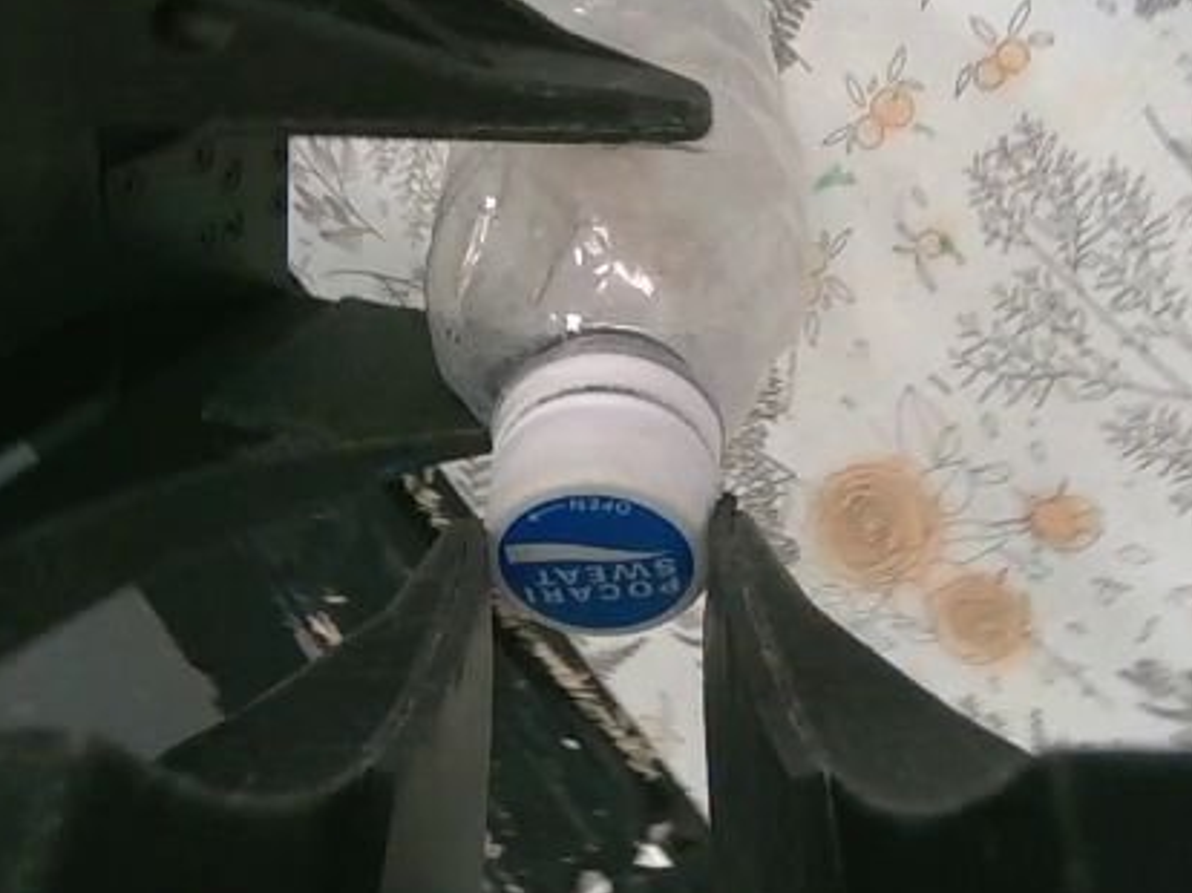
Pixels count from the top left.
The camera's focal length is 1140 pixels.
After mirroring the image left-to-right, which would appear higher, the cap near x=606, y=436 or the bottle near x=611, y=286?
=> The bottle.
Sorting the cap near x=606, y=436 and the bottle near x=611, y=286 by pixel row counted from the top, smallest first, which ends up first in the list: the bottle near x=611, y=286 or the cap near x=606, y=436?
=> The bottle.
